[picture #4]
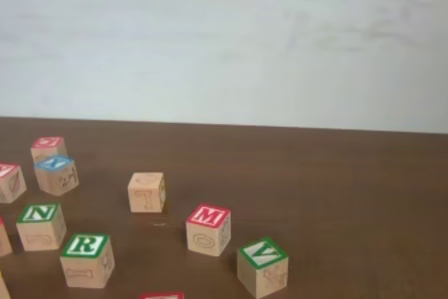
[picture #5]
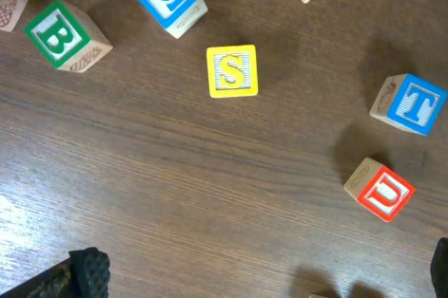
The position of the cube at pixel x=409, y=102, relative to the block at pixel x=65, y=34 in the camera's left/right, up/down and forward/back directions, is 8.4 in right, 1.5 in down and 0.4 in forward.
